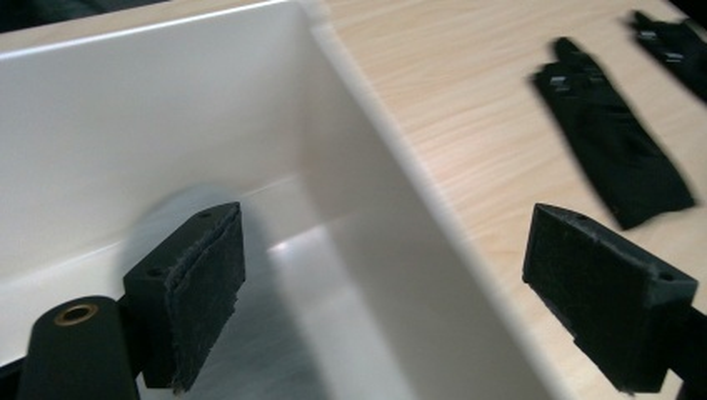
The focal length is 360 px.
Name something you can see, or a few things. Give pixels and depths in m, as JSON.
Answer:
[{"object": "box wall", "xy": [401, 217], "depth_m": 0.180}]

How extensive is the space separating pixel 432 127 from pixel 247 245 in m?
0.192

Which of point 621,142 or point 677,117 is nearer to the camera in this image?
point 621,142

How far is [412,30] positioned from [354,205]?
0.824 feet

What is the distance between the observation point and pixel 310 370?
0.229 m

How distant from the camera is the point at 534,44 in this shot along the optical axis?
15.98 inches

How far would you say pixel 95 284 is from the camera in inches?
9.13

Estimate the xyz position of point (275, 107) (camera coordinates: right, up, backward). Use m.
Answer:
(-0.048, 0.057, -0.223)

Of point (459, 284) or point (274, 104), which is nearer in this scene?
point (459, 284)

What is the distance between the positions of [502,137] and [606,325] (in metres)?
0.295

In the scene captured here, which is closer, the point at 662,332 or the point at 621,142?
the point at 662,332

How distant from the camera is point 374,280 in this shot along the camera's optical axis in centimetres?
23.1

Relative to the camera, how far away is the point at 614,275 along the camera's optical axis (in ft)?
0.220

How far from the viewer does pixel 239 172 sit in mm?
255

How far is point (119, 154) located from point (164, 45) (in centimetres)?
6.8

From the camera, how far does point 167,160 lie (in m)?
0.215

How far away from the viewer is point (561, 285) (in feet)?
0.265

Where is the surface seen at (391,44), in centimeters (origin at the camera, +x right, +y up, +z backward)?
(3.8, 15.9, -36.8)
